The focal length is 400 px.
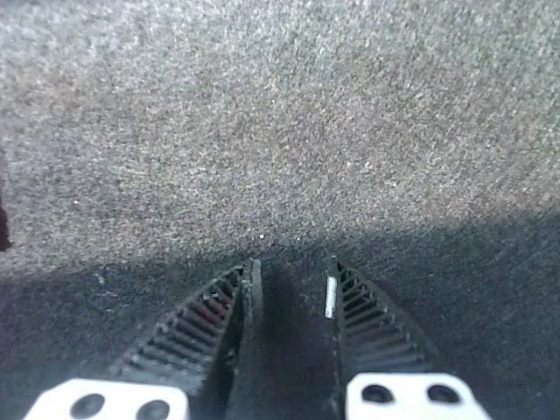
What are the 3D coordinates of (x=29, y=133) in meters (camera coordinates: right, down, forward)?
(-0.083, -0.024, 0.133)

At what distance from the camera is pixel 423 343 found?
90 mm

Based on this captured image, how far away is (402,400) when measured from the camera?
7.3cm

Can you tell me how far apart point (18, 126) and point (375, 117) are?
11.8 centimetres

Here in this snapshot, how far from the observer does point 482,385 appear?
151 millimetres

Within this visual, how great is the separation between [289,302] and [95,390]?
77 millimetres

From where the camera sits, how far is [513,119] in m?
0.129

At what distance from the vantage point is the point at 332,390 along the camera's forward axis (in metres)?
0.145

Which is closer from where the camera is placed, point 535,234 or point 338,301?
point 338,301

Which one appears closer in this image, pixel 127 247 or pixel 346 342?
pixel 346 342

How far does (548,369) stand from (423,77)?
12.0cm

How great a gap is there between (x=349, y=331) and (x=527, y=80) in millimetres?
98

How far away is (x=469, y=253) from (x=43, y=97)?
15.3 centimetres

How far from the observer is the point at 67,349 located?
0.142 m

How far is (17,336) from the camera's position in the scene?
0.143m

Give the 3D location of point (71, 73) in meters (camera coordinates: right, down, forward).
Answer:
(-0.066, -0.042, 0.129)

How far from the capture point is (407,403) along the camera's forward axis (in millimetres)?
72

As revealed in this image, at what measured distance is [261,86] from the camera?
128mm

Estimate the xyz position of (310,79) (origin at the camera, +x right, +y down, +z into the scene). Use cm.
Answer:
(1.1, -4.0, 12.7)

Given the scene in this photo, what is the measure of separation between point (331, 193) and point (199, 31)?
6.7cm

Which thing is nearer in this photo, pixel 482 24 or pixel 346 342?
pixel 346 342
